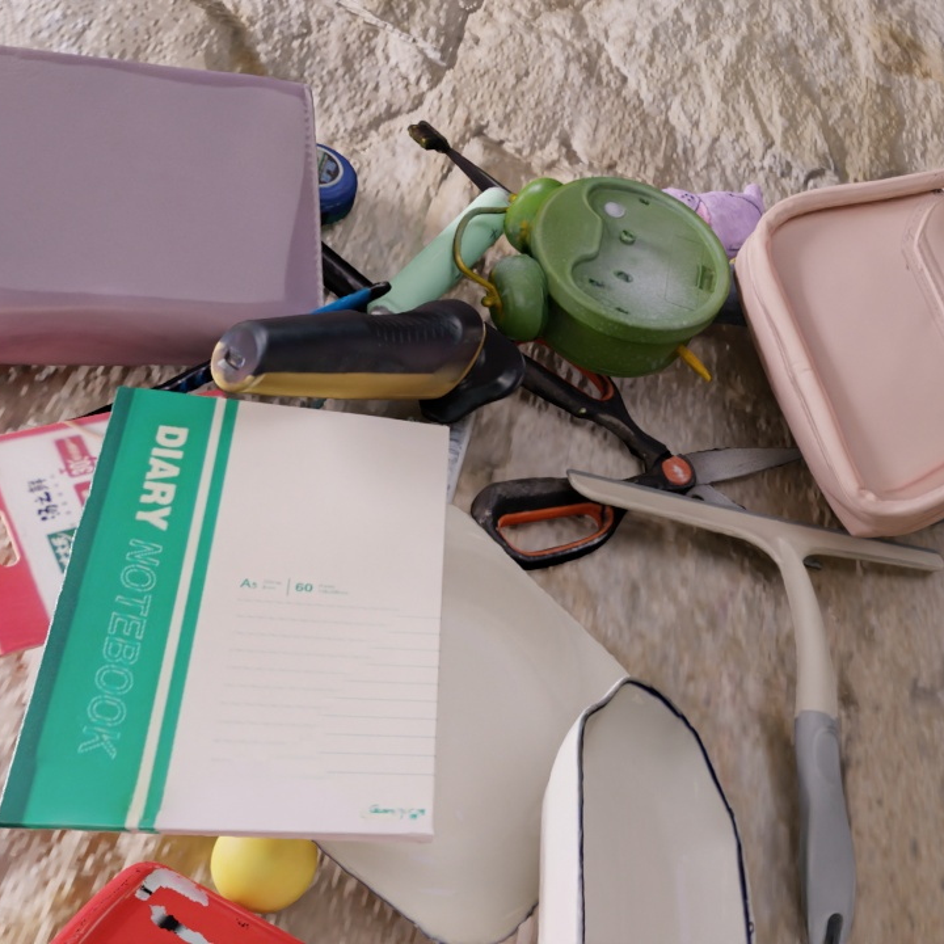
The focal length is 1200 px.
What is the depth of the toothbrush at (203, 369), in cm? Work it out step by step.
Opposite edges: (93, 415), (386, 282)
True span across the line of sight ≈ 15.2 cm
Apparent span = √((386 - 93)² + (415 - 282)²) = 322 px
Distance = focal length · true span / apparent span = 1200 · 15.2 / 322 = 56.6 cm
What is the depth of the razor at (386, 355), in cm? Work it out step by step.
Opposite edges: (218, 386), (521, 355)
True span across the line of sight ≈ 14.7 cm
Apparent span = √((521 - 218)² + (386 - 355)²) = 305 px
Distance = focal length · true span / apparent span = 1200 · 14.7 / 305 = 57.8 cm
